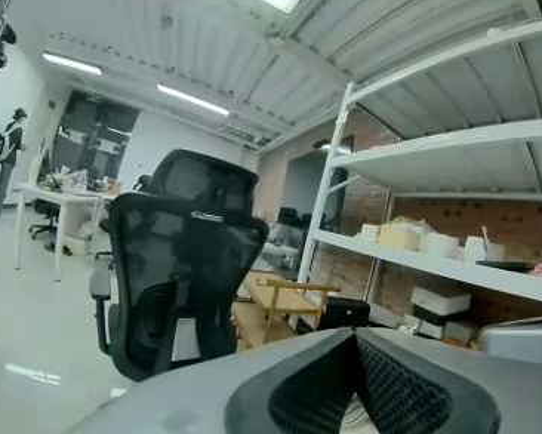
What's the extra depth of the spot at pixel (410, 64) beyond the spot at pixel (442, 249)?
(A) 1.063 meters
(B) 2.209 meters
A
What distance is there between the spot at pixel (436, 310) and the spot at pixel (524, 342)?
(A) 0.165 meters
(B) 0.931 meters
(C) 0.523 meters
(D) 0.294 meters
B
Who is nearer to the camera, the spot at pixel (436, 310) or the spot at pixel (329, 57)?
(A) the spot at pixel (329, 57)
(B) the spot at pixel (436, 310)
B
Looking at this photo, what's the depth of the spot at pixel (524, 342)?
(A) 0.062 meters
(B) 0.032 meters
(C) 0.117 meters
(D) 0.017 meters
A
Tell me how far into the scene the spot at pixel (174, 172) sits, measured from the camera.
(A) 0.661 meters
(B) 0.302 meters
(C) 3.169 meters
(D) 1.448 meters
A
